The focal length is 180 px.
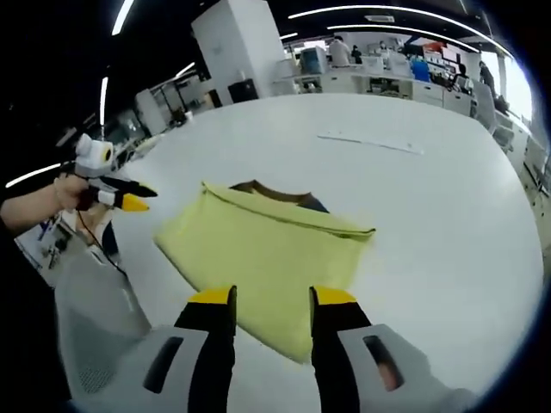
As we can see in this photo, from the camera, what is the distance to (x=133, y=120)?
13.395ft

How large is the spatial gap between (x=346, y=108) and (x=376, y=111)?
12.3 cm

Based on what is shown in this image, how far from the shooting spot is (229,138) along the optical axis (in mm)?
647

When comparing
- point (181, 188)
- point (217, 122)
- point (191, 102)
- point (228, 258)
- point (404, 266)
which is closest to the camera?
point (404, 266)

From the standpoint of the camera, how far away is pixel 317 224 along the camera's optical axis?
9.94 inches

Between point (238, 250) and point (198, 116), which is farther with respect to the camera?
point (198, 116)

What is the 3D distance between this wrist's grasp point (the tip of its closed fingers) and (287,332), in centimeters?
9.0

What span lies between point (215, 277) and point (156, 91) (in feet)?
22.146

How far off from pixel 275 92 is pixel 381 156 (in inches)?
113.83

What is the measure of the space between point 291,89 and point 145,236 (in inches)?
132.94

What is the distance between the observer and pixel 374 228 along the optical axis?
0.691 feet

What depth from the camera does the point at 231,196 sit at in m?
0.356

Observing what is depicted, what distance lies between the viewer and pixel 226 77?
248.7cm

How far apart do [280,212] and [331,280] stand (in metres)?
0.138

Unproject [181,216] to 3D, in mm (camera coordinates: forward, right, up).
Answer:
(362, -197, -20)

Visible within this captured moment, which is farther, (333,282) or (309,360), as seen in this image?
(333,282)

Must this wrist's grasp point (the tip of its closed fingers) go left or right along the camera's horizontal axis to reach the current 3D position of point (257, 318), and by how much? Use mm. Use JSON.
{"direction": "left", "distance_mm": 28}

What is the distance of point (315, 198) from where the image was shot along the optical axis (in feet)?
0.953

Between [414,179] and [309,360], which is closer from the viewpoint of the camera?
[309,360]

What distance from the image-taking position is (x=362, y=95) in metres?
0.719

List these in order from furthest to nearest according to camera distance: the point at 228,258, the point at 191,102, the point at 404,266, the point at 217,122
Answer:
the point at 191,102, the point at 217,122, the point at 228,258, the point at 404,266

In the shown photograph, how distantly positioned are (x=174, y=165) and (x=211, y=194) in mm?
385

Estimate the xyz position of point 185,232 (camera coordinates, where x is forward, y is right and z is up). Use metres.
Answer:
(0.325, -0.168, -0.049)

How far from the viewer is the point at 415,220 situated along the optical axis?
0.693 ft

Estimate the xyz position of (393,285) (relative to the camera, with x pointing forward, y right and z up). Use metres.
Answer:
(0.166, 0.142, -0.092)

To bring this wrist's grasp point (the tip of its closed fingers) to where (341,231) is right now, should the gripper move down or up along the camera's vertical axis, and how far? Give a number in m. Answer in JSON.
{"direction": "up", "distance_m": 0.022}

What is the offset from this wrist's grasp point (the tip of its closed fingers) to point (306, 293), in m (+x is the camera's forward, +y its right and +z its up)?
(0.066, 0.028, -0.045)
